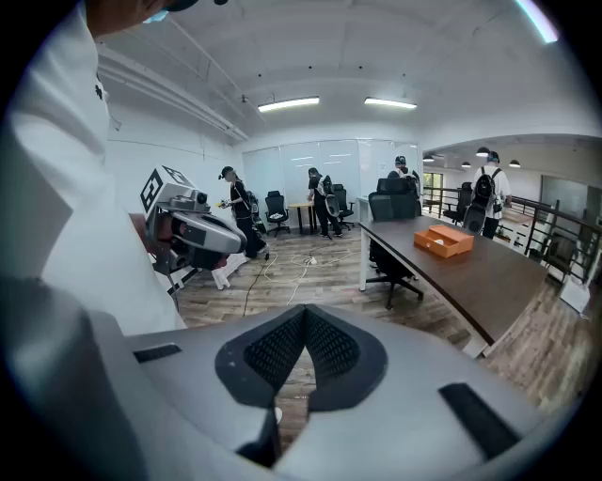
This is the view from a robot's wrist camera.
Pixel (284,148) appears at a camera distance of 3.52 m.
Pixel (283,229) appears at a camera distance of 3.99 m.
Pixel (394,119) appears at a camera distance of 2.99 m.
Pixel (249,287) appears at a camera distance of 1.70 m.
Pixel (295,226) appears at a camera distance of 4.03 m.
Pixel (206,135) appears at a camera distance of 2.39 m.
